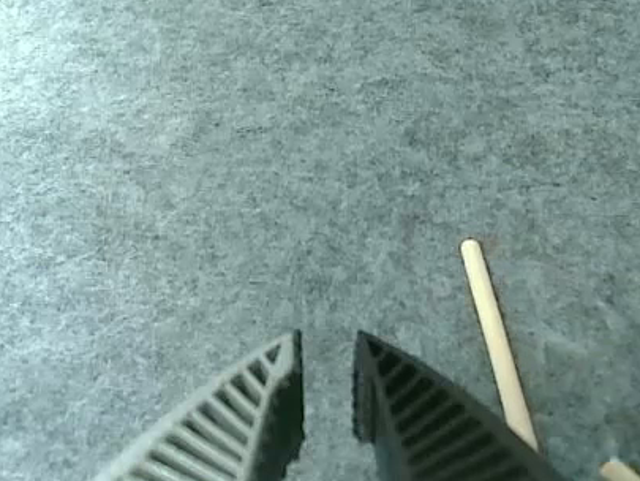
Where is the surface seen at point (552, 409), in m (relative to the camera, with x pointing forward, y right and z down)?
(0.179, 0.059, 0.043)

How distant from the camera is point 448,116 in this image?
0.757ft

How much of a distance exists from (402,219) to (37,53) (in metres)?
0.148

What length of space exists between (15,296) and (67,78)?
0.276ft

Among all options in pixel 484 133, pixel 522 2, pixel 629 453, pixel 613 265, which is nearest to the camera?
pixel 629 453

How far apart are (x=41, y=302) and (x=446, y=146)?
129 millimetres

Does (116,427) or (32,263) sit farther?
(32,263)

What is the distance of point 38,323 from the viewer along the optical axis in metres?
0.206

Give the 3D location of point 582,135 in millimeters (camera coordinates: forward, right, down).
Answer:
(222, 83, -33)

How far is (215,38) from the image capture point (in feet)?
0.849

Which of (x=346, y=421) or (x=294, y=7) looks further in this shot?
(x=294, y=7)

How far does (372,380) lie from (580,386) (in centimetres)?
8.7

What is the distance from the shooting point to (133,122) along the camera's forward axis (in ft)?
0.791

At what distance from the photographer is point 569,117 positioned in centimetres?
22.6

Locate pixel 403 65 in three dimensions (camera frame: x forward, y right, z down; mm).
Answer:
(244, 29, -60)

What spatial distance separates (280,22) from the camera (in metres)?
0.260

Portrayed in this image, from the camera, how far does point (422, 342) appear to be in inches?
7.56

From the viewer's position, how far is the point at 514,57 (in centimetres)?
24.1

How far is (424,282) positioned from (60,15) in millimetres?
173

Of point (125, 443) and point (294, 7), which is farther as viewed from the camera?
point (294, 7)

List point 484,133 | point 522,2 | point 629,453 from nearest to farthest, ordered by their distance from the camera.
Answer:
point 629,453 → point 484,133 → point 522,2

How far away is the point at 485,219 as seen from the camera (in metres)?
0.210

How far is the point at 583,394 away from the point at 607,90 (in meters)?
0.106
